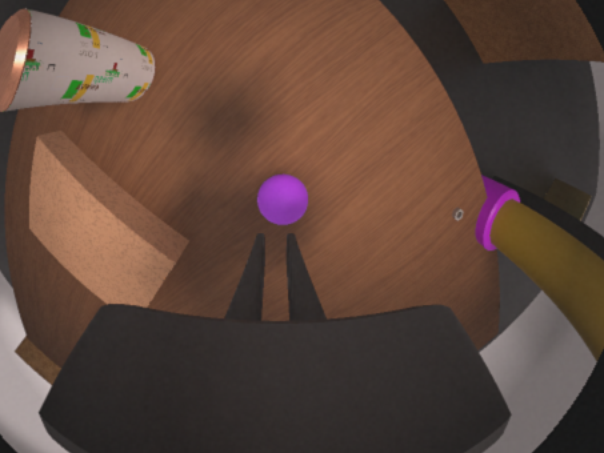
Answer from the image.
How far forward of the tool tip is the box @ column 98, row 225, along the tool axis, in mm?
about 50 mm

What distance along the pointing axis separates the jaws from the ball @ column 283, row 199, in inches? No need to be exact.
about 2 in

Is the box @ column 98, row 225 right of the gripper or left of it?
left

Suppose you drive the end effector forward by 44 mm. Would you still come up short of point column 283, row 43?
yes

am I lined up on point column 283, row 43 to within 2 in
no

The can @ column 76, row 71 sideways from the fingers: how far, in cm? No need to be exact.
left: 11 cm

